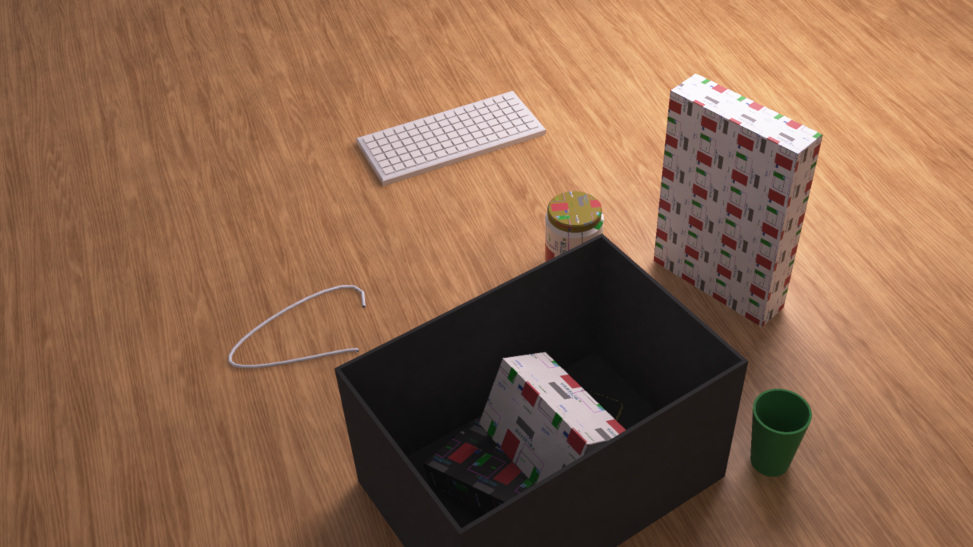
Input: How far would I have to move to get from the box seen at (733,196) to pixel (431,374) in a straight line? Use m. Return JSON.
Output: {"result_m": 0.47}
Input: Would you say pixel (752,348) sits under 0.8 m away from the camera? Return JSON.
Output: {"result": false}
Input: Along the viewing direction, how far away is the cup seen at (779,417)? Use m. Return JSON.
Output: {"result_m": 1.33}
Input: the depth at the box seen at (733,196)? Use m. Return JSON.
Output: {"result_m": 1.42}
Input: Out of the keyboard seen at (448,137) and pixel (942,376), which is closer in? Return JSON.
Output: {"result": "pixel (942,376)"}
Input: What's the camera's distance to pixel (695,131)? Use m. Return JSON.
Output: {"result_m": 1.40}
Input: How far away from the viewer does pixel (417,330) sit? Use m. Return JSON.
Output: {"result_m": 1.24}
